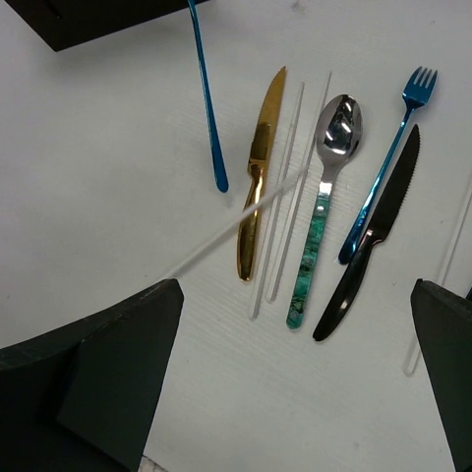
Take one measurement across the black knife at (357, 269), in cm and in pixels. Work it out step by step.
Actual span ≈ 19.5 cm
Endpoints: (323, 340), (419, 142)
Span in the image = √((419 − 323)² + (340 − 142)²) = 220 px
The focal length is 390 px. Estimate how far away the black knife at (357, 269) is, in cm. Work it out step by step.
Distance = focal length × actual span ÷ span in the image = 390 × 19.5 ÷ 220 = 34.6 cm
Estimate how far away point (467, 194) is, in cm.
33.7
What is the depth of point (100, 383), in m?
0.090
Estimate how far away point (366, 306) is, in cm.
32.2
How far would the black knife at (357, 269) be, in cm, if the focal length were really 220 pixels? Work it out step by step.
Distance = focal length × actual span ÷ span in the image = 220 × 19.5 ÷ 220 = 19.5 cm
